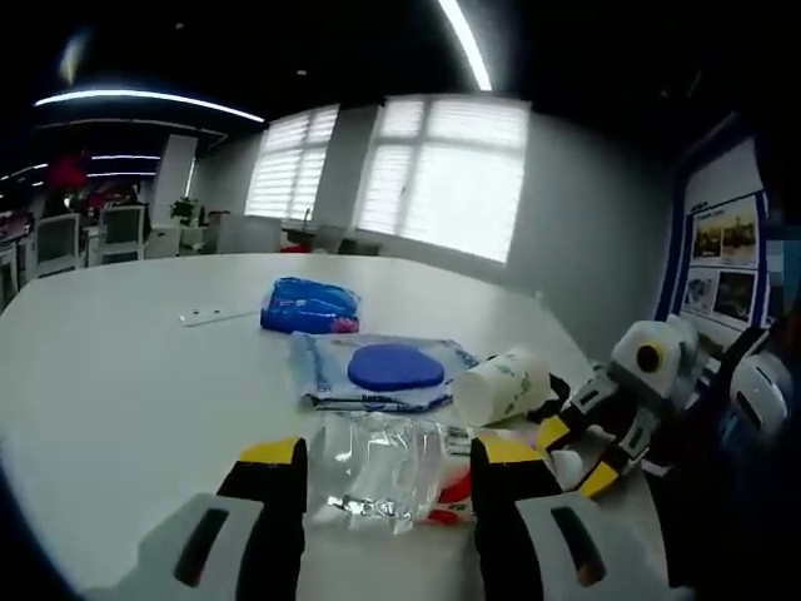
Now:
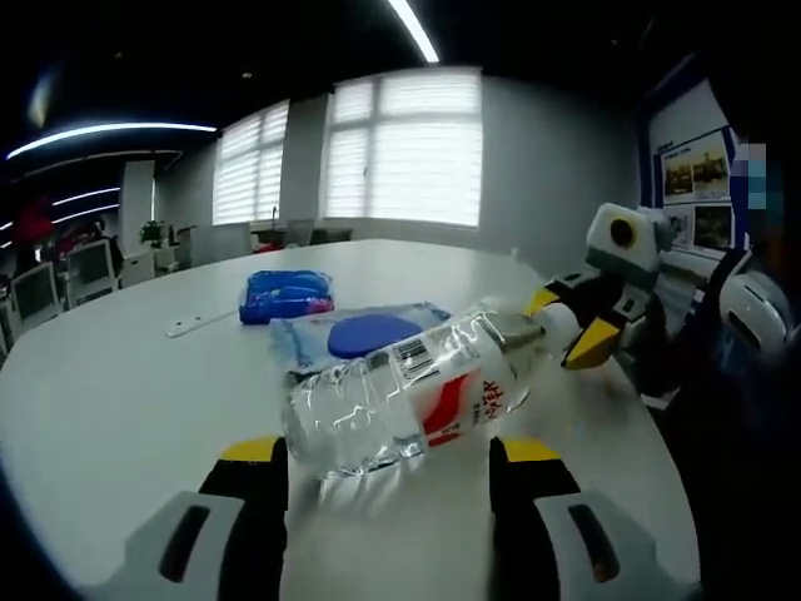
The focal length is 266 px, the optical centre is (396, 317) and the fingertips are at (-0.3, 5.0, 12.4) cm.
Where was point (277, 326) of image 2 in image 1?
[299, 339]
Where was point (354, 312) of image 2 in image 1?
[379, 339]
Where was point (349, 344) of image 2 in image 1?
[371, 375]
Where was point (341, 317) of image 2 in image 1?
[365, 342]
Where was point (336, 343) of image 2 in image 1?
[357, 370]
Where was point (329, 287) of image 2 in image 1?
[357, 308]
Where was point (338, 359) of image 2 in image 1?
[357, 388]
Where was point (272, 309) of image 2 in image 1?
[295, 320]
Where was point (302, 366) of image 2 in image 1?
[320, 390]
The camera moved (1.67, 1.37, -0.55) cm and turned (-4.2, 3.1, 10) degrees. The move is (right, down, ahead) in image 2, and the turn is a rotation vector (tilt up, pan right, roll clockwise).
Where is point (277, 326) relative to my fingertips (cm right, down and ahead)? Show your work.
Same point in image 1: (299, 339)
Lens distortion: too large to triangulate
Depth by eye ≈ 26.5 cm
Right of the camera ≈ -12.8 cm
Down from the camera ≈ 0.9 cm
Offset = (right, down, depth) - fingertips = (-12.8, 0.9, 26.5) - (-0.3, 5.0, 12.4) = (-12.5, -4.1, 14.1) cm
Would closing now pinch that exact spot? no
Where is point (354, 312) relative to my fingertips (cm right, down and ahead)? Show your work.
Same point in image 1: (379, 339)
Lens distortion: small
With the camera's turn undone = (379, 339) rotated by (4.2, -3.1, -10) degrees = (367, 323)
Shift in x = 367 - 354 = 13 px
Pixels from centre = 367 - 396 = -29 px
Depth = (focal length · move right - pixels from centre · move ahead) / shift = (266 · 1.67 - (-29) · (-0.55)) / 13 = (444.22 - 15.95) / 13 = 428.27 / 13 = 32.9 cm
Right of the camera = (x - centre x) · depth / focal length = (354 - 396) · 32.9 / 266 = -5.2 cm
Down from the camera = (y - centre y) · depth / focal length = (312 - 317) · 32.9 / 266 = -0.6 cm
Offset = (right, down, depth) - fingertips = (-5.2, -0.6, 32.9) - (-0.3, 5.0, 12.4) = (-4.9, -5.6, 20.5) cm
Would closing now pinch that exact spot? no
